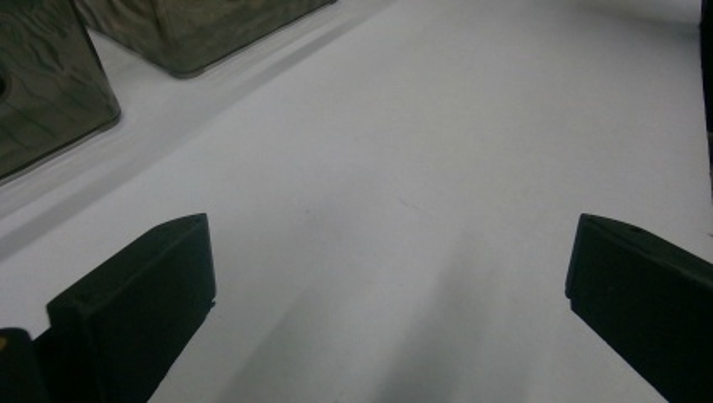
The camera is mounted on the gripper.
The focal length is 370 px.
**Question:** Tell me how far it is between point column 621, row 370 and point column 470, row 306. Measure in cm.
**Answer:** 5.6 cm or so.

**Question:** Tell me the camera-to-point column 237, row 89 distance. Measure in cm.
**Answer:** Approximately 19.7 cm.

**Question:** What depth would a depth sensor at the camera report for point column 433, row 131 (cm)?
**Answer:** 19.5 cm, roughly.

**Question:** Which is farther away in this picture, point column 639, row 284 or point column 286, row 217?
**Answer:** It's point column 286, row 217.

